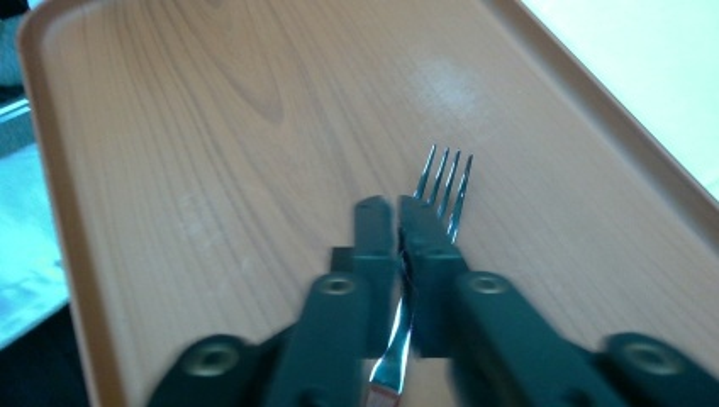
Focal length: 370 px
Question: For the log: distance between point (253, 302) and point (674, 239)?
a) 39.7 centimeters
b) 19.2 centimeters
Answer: b

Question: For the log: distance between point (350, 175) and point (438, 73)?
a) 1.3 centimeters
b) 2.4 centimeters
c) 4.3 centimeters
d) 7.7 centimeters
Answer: d

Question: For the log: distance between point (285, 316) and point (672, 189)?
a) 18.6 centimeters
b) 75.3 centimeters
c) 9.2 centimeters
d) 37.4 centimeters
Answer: a

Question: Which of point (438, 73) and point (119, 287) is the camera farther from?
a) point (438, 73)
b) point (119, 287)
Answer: a

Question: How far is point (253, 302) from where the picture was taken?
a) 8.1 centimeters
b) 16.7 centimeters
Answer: b

